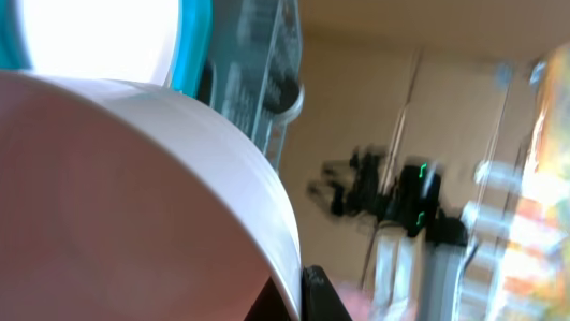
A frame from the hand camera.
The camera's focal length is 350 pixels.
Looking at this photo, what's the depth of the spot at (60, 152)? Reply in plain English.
Around 10.8 centimetres.

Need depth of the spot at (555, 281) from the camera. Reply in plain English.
Roughly 116.5 centimetres.

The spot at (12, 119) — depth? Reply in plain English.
Somewhere near 9.4 centimetres.

